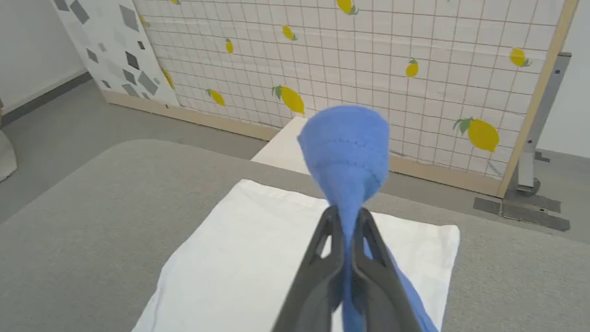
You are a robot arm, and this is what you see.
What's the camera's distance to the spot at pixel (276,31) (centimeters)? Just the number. 97.2
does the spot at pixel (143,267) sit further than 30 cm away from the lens yep
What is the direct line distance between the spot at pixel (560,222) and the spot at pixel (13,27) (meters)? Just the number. 2.424
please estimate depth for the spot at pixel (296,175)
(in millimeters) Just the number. 554
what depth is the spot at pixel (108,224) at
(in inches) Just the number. 20.9
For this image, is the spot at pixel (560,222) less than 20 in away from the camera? nope
